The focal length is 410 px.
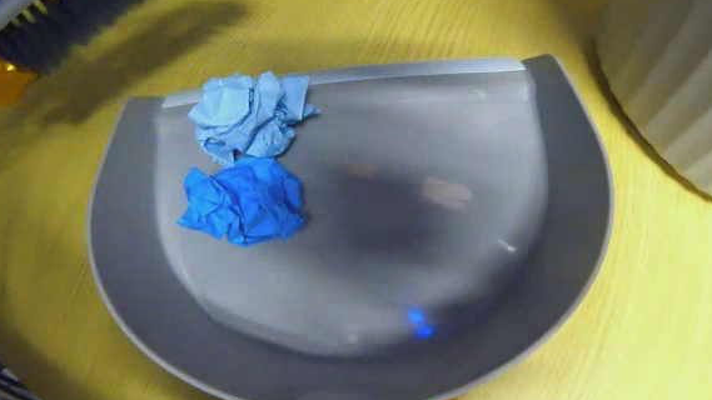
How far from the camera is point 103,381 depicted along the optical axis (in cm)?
15.2

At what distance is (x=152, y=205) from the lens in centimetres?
15.9

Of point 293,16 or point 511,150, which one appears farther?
point 293,16

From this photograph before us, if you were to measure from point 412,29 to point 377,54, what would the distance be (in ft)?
0.103

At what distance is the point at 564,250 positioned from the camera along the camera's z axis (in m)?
0.123

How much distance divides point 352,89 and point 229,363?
12.9cm

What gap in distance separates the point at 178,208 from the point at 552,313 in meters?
0.151

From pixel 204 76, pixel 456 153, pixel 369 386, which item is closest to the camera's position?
pixel 369 386

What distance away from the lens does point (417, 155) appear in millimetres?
156

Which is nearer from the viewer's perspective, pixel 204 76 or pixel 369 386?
pixel 369 386

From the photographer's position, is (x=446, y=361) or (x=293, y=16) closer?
(x=446, y=361)

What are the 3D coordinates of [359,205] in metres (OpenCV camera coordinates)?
(0.002, 0.002, 0.153)

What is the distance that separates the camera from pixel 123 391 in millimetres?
149

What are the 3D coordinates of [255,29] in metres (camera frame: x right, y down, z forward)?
(-0.062, -0.124, 0.228)

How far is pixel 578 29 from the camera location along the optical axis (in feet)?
0.650

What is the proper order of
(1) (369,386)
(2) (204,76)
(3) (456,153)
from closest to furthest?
(1) (369,386), (3) (456,153), (2) (204,76)

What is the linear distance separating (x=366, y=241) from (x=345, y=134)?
0.167 feet

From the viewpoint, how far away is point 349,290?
14.4cm

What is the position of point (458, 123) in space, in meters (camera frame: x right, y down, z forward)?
(0.042, -0.035, 0.157)

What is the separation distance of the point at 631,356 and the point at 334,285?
127mm

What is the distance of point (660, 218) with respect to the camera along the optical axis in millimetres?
143

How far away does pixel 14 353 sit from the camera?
164mm

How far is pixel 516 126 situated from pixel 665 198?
0.283 ft
